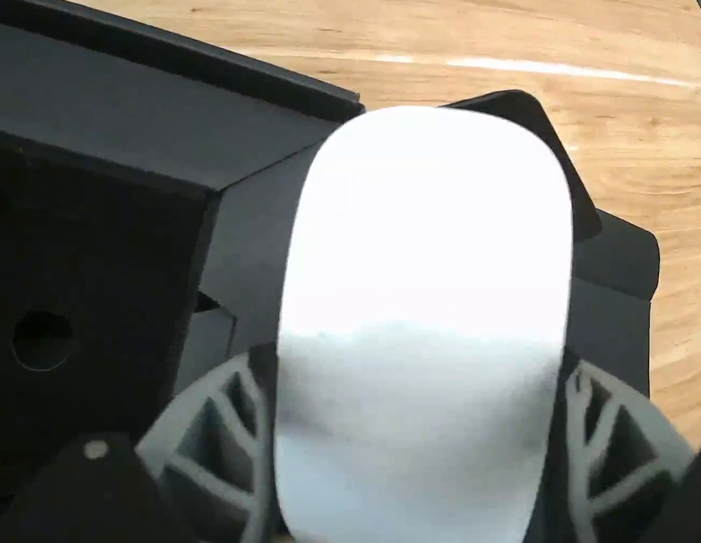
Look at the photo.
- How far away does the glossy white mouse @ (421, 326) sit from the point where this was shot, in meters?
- Estimated at 0.100 meters.
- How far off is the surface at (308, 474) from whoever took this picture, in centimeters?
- 11.3 centimeters from the camera.
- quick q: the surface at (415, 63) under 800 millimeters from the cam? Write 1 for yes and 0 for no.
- 1
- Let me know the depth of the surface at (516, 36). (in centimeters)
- I'd estimate 44.9 centimeters.
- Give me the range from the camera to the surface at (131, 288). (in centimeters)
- Roughly 24.3 centimeters from the viewpoint.
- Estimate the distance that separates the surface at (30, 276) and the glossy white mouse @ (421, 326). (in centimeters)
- Estimated: 20.5 centimeters.
